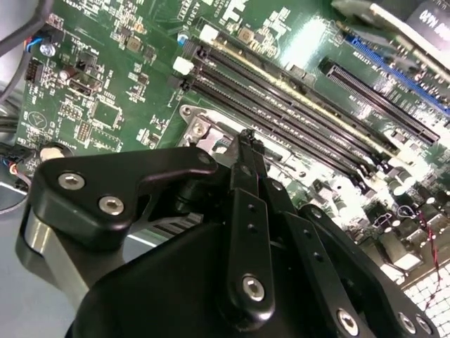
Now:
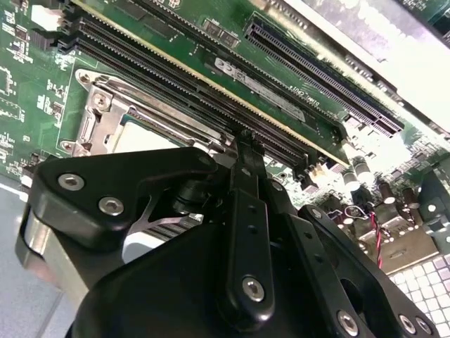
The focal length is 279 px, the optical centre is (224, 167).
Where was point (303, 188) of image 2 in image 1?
[364, 193]
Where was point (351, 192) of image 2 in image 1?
[397, 197]
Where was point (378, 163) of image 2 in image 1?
[418, 170]
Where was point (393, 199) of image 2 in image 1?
[433, 199]
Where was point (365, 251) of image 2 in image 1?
[411, 250]
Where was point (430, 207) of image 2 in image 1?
out of view
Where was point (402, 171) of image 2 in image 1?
[436, 176]
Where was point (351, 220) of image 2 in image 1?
[398, 222]
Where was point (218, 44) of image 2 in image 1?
[301, 82]
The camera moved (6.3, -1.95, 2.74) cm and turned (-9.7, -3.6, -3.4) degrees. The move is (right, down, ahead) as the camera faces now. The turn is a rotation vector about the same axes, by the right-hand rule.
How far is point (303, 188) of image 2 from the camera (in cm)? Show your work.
In image 1: (364, 193)
Lens distortion: small
Without the rotation = (364, 193) rotated by (9.7, 3.6, 3.4) degrees = (386, 155)
Disparity in x = 386 - 303 = 83 px
Pixels from centre = 386 - 224 = 162 px
Depth = (focal length * move right - pixels from centre * move ahead) / disparity = (279 * 6.3 - 162 * 2.74) / 83 = (1757.7 - 443.88) / 83 = 1313.82 / 83 = 15.8 cm
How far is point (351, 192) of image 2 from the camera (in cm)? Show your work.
In image 1: (397, 197)
Lens distortion: small
Without the rotation = (397, 197) rotated by (9.7, 3.6, 3.4) degrees = (420, 161)
Disparity in x = 420 - 351 = 69 px
Pixels from centre = 420 - 224 = 196 px
Depth = (focal length * move right - pixels from centre * move ahead) / disparity = (279 * 6.3 - 196 * 2.74) / 69 = (1757.7 - 537.04) / 69 = 1220.66 / 69 = 17.7 cm
